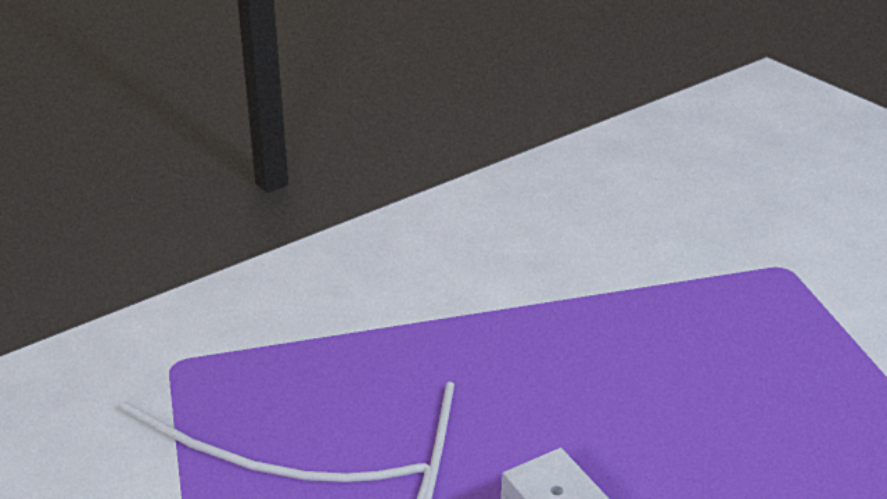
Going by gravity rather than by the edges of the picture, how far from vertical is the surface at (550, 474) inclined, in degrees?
About 90 degrees

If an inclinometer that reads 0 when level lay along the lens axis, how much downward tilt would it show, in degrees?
About 34 degrees

